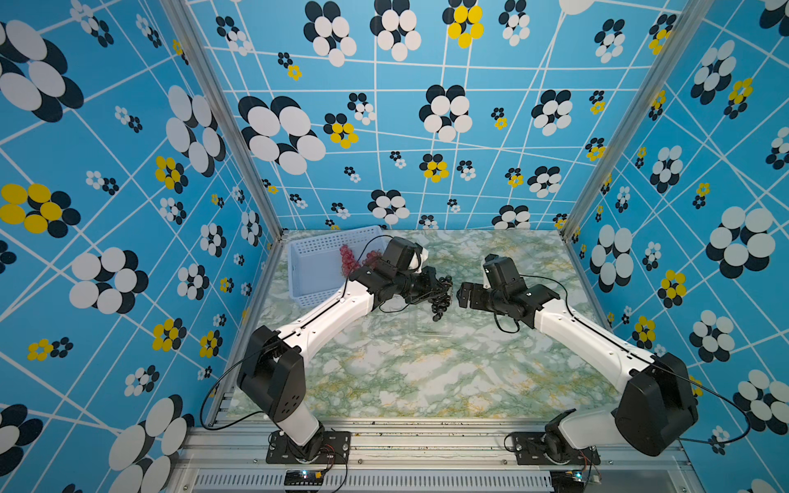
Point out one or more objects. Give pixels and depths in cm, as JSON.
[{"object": "red grape bunch", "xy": [346, 253], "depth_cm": 112.0}]
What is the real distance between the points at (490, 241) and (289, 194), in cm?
79.2
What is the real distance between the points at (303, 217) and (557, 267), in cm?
100.1
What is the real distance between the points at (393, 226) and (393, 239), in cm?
62.7
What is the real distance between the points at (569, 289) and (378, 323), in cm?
67.3
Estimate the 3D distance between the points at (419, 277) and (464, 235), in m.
0.571
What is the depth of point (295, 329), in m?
0.472
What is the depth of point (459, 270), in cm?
111.2
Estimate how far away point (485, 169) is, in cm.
105.5
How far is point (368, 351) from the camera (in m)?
0.912
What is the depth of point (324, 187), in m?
1.111
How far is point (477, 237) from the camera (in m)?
1.218
